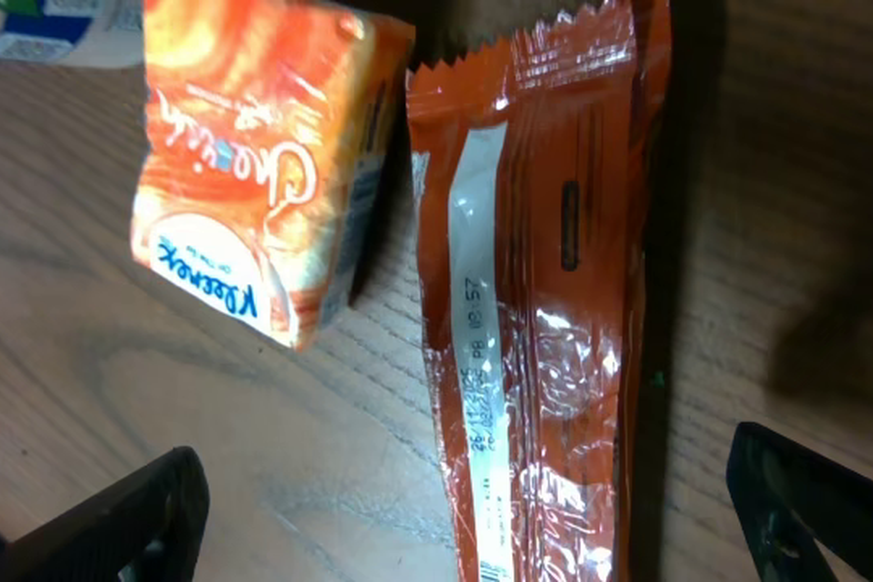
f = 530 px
In the end effector frame, what up/down move lines me up with the long orange-red snack wrapper at column 531, row 118? (Unit: centimeters)
6.0 centimetres up
For the gripper to line up with the orange packet at column 275, row 73, what vertical move in the gripper's own frame is needed? (Unit: centimeters)
6.7 centimetres up
Should you shift left or right to be lined up with the orange packet at column 275, row 73?
left
Does reaching the long orange-red snack wrapper at column 531, row 118 mean moving the hand left or right?
right
